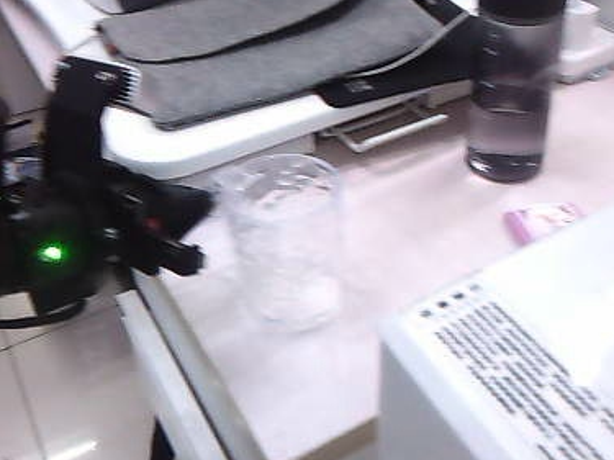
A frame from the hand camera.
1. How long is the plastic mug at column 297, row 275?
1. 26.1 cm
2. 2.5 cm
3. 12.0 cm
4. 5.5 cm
3
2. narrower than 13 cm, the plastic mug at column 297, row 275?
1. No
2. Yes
2
